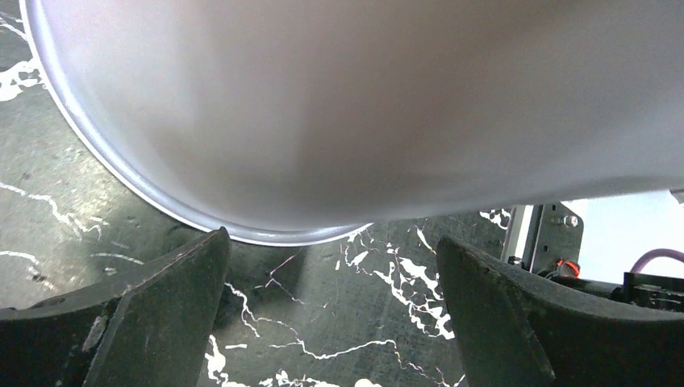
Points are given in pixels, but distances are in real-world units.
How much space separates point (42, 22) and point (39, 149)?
0.051 meters

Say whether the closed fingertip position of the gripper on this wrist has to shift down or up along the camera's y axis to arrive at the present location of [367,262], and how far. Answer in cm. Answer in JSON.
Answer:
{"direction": "down", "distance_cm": 2.4}

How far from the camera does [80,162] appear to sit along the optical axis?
154 mm

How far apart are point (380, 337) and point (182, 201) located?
14.8cm

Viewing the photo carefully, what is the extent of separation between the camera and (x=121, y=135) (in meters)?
0.152

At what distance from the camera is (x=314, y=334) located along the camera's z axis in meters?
0.205

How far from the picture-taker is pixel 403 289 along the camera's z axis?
239 millimetres

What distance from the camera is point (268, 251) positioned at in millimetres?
194

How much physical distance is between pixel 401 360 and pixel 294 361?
3.09 inches

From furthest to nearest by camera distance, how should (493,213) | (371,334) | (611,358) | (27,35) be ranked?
(493,213)
(371,334)
(27,35)
(611,358)

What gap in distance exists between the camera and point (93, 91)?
0.145 meters

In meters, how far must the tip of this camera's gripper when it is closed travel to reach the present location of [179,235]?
0.079

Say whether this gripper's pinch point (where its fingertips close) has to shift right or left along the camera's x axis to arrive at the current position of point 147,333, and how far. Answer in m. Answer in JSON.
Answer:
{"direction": "left", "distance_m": 0.045}

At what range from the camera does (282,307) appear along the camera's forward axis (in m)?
0.196

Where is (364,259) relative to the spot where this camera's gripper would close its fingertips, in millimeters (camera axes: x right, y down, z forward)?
(20, 21, 75)

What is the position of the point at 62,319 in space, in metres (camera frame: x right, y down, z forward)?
(-0.048, 0.021, 0.060)

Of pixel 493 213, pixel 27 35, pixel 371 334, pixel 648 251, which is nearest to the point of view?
pixel 27 35

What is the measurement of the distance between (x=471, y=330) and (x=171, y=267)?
94mm

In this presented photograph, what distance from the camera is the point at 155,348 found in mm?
90

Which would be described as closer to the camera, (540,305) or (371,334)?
(540,305)

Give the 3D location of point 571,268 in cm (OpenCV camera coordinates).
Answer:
(23.0, 7.0, 33.6)

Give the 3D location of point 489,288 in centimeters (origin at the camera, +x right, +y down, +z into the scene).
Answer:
(4.3, 2.6, 9.7)

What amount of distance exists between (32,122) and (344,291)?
176 millimetres

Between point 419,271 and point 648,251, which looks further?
point 648,251

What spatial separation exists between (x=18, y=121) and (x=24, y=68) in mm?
23

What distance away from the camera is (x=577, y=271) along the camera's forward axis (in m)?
0.338

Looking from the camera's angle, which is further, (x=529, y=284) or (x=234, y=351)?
(x=234, y=351)
